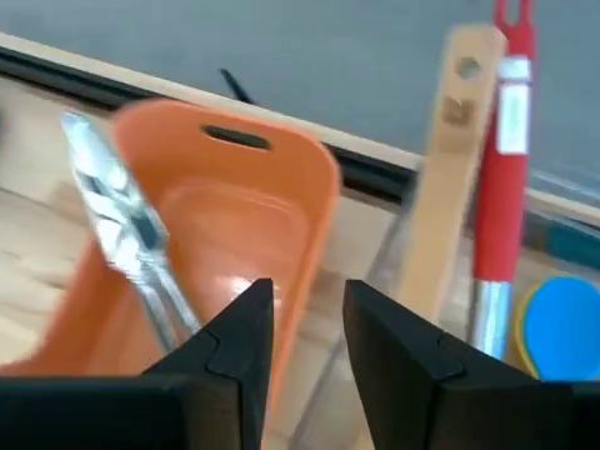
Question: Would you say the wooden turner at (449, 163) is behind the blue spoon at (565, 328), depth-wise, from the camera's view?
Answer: no

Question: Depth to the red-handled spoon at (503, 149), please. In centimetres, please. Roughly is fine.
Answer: 18

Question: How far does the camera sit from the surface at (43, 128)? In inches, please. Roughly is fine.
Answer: 13

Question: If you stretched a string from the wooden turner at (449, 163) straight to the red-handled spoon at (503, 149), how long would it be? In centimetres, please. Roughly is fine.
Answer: 2

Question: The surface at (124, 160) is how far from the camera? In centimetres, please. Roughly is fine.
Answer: 26

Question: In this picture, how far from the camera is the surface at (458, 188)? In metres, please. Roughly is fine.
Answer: 0.18

